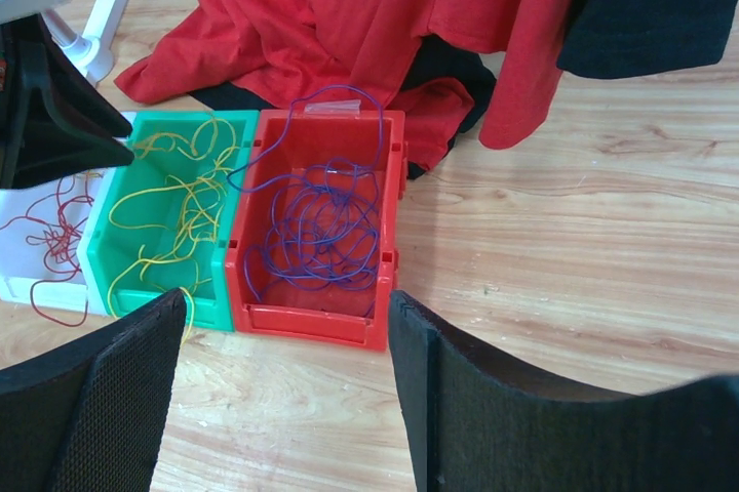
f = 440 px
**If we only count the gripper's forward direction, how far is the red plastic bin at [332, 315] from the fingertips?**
9.0 cm

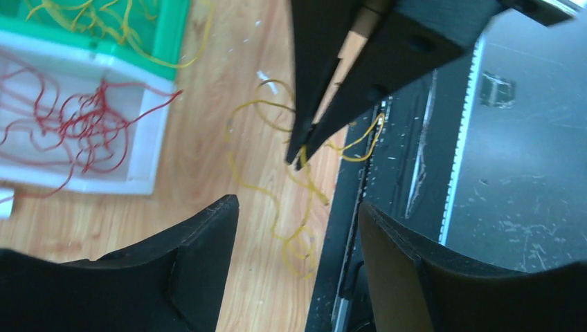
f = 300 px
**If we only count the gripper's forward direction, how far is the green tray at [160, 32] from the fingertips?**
20.9 cm

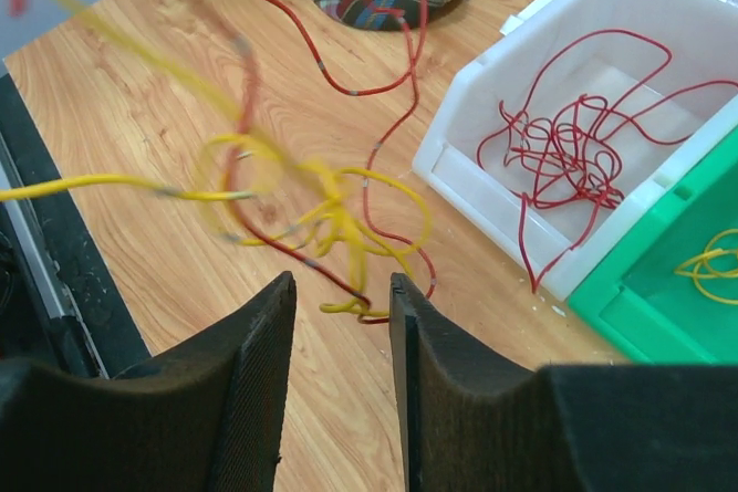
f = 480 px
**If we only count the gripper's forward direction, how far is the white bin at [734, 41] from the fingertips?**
16.3 cm

